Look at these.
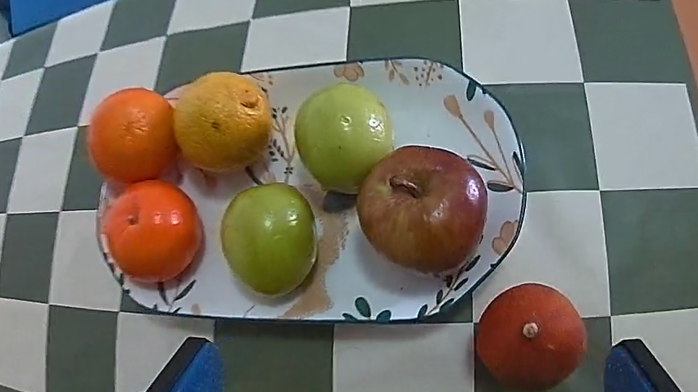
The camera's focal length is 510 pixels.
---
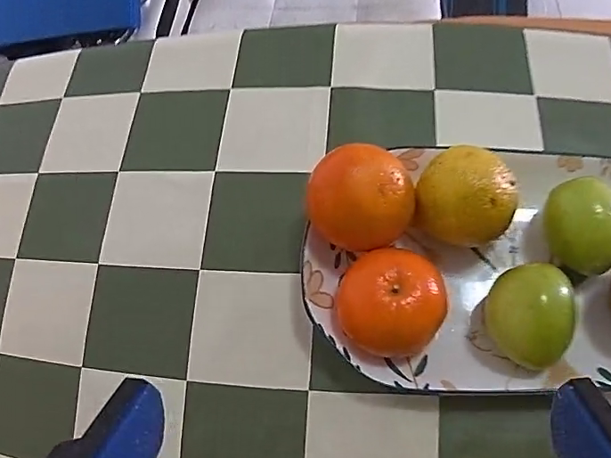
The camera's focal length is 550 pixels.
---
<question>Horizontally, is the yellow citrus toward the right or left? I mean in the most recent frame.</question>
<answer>right</answer>
